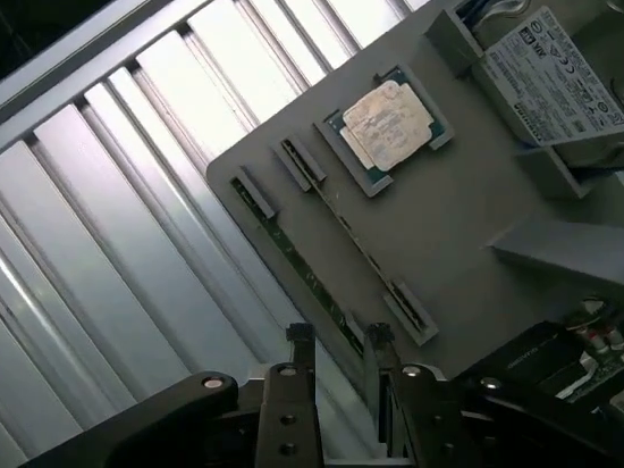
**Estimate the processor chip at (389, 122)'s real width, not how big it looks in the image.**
about 1.9 inches

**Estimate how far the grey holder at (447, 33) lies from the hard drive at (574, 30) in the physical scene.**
about 3.4 inches

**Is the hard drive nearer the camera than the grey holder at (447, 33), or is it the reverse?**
the hard drive

